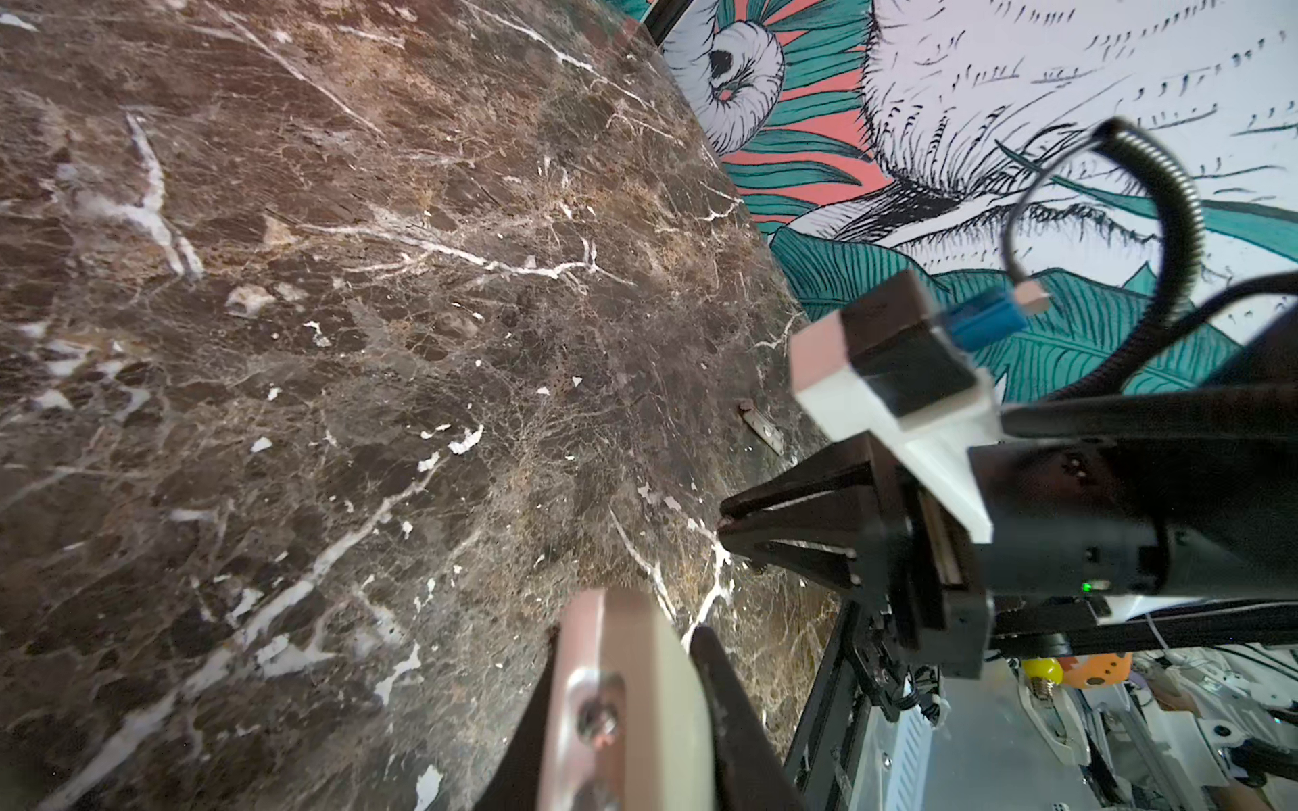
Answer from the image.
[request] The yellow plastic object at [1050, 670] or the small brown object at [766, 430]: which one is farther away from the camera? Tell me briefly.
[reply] That would be the yellow plastic object.
